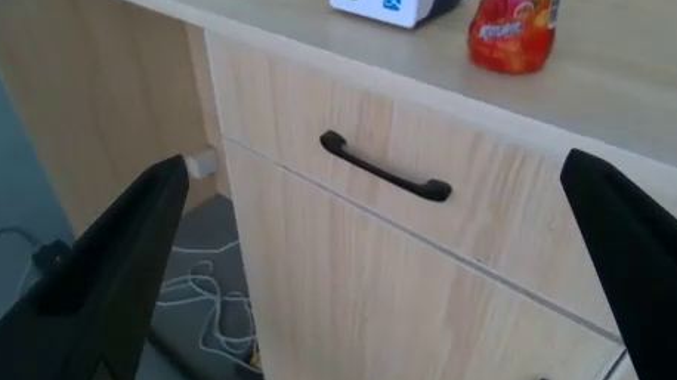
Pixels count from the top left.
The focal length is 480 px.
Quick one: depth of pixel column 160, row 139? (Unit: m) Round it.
1.44 m.

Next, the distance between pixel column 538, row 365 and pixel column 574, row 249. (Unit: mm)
131 mm.

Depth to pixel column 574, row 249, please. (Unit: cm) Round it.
33 cm.

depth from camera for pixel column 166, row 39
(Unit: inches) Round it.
52 in.

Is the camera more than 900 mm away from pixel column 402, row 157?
No.

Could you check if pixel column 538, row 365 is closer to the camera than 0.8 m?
Yes.

